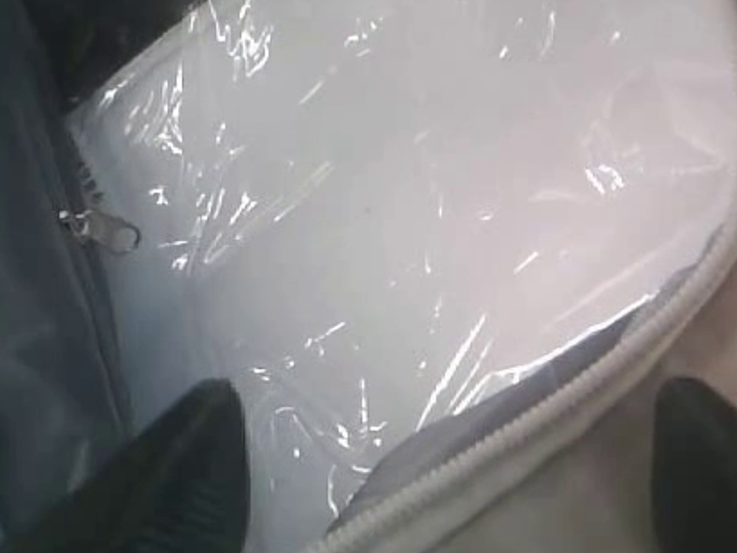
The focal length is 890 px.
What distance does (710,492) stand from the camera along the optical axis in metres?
0.09

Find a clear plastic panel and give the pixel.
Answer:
[442,141]

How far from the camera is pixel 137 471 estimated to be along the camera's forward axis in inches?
3.71

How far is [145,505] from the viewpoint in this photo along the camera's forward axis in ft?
0.29

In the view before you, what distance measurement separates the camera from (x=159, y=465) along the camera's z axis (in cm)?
9.5

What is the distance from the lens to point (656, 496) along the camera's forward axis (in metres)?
0.11

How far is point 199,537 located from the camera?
0.331ft

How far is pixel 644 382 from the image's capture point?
0.12m

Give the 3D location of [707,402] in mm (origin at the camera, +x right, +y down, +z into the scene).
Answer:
(40, 15, 105)

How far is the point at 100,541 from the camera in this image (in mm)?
82
